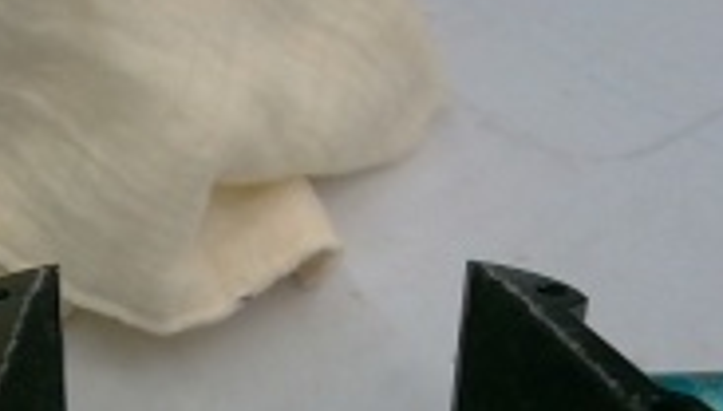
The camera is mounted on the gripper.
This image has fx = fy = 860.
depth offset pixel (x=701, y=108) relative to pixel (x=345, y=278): 0.058 m
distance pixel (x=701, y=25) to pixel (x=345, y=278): 0.151 m
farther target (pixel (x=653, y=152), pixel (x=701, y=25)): Pixel (x=701, y=25)
